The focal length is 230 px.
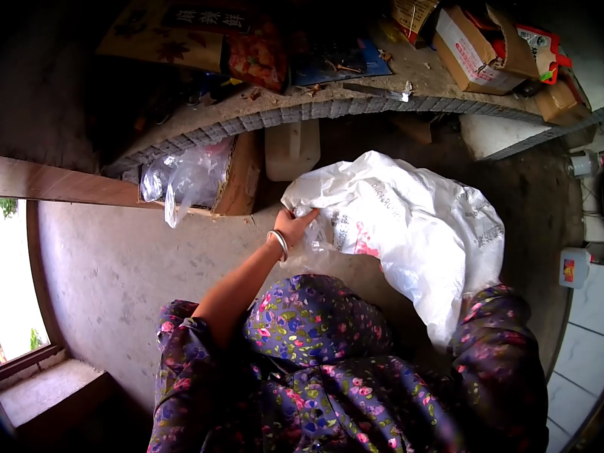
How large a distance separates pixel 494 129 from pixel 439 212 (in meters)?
0.53

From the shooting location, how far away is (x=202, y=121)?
234mm

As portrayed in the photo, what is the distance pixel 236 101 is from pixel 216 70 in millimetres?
64

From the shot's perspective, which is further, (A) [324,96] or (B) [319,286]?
(B) [319,286]

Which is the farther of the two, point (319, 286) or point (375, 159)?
point (375, 159)

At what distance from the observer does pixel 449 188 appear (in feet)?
1.10

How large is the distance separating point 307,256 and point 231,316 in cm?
20.0

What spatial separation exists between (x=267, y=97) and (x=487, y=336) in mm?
388

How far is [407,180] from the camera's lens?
1.141ft

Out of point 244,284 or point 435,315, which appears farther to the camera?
point 244,284

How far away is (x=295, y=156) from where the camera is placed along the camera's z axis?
459 mm

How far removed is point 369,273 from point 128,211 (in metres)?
0.89

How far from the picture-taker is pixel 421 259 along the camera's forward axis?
340 millimetres

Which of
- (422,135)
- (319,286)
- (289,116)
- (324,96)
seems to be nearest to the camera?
(324,96)

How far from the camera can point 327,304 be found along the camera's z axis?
281mm

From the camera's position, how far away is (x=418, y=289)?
355 mm

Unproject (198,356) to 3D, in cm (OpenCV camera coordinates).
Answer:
(-14.5, 18.0, 26.3)

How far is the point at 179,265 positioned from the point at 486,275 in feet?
2.74

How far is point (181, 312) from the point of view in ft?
1.20

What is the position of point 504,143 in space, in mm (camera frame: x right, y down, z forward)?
(627, -257, 477)

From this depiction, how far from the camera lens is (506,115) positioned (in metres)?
0.26

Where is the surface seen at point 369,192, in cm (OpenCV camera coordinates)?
(12.0, -6.0, 39.7)

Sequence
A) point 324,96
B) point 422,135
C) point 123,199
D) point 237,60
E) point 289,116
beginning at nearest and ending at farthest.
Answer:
point 237,60 → point 324,96 → point 289,116 → point 123,199 → point 422,135
